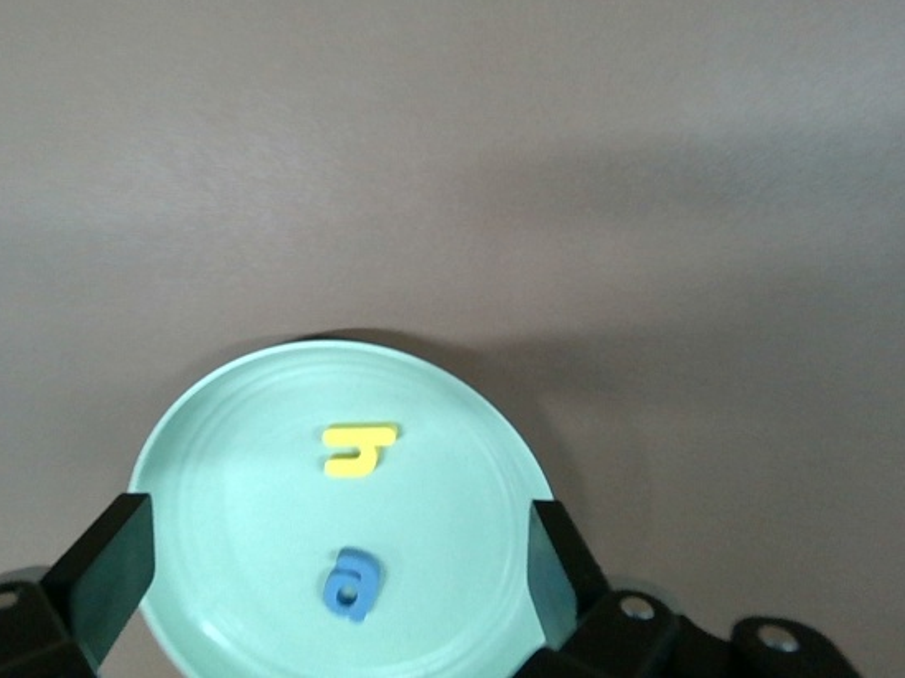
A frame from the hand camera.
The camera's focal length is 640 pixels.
Where does the green plate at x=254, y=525 sit, left or right, with respect to the gripper? -> left
How far away from the fingertips is the small yellow foam y-like letter? -> 129 mm
By how much should the gripper move forward to bring its tips level with the green plate? -> 144 mm
